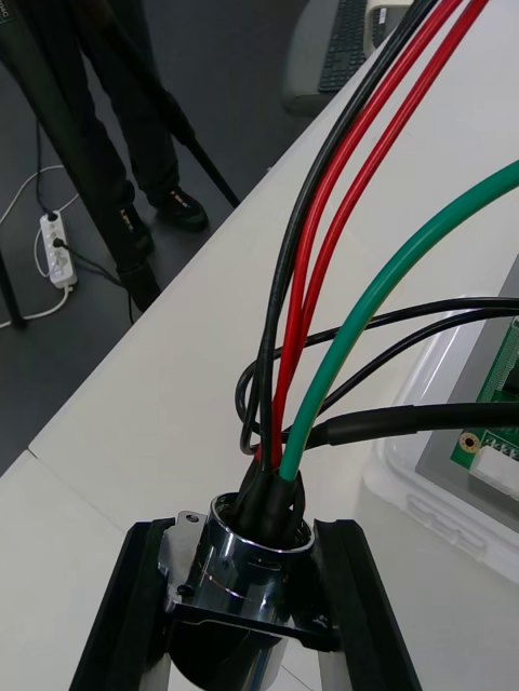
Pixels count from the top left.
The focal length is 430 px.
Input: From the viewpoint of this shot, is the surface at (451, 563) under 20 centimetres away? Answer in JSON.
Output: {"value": false}
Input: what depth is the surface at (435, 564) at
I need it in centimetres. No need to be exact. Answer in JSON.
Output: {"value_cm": 30}
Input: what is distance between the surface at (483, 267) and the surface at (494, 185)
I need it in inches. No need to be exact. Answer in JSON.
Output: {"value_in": 15}
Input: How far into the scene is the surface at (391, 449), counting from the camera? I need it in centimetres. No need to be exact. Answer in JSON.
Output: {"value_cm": 24}
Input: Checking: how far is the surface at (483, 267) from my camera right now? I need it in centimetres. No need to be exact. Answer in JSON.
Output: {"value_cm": 42}
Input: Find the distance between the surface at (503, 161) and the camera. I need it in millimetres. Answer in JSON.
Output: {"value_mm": 474}
